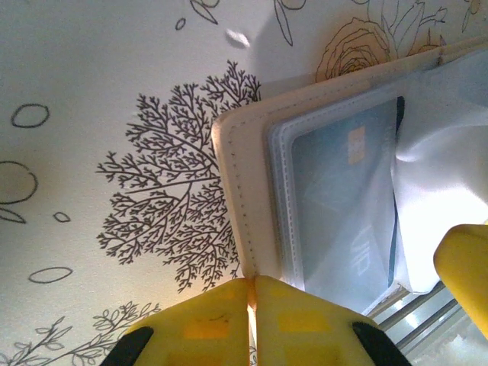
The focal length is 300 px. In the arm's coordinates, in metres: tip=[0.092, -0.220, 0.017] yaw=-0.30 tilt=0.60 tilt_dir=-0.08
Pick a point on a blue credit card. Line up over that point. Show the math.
Blue credit card: at (343, 198)
Where the gripper would land: (242, 282)
Gap right in the picture ≈ 0.037 m
Gap up in the picture ≈ 0.024 m
Picture right, in the arm's axes = (cos(yaw), sin(yaw)) = (cos(-0.30), sin(-0.30)) = (0.955, -0.296)
Picture up, in the arm's axes = (-sin(yaw), cos(yaw)) = (0.296, 0.955)
Move = gap right · picture right + gap up · picture up = 0.037 · (0.955, -0.296) + 0.024 · (0.296, 0.955) = (0.042, 0.012) m
Goal = tip + move = (0.092, -0.220) + (0.042, 0.012) = (0.134, -0.208) m
Length of the move = √(0.042² + 0.012²) = 0.044 m
Lined up already (within 0.02 m)? 0.044 ≥ 0.02, so no
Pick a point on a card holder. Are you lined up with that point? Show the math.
Card holder: at (245, 191)
Where the gripper would land: (242, 282)
Gap right in the picture ≈ -0.001 m
Gap up in the picture ≈ 0.033 m
Picture right, in the arm's axes = (cos(yaw), sin(yaw)) = (cos(-0.30), sin(-0.30)) = (0.955, -0.296)
Picture up, in the arm's axes = (-sin(yaw), cos(yaw)) = (0.296, 0.955)
Move = gap right · picture right + gap up · picture up = -0.001 · (0.955, -0.296) + 0.033 · (0.296, 0.955) = (0.009, 0.032) m
Goal = tip + move = (0.092, -0.220) + (0.009, 0.032) = (0.101, -0.188) m
Length of the move = √(0.009² + 0.032²) = 0.033 m
Lined up (within 0.02 m)? 0.033 ≥ 0.02, so no
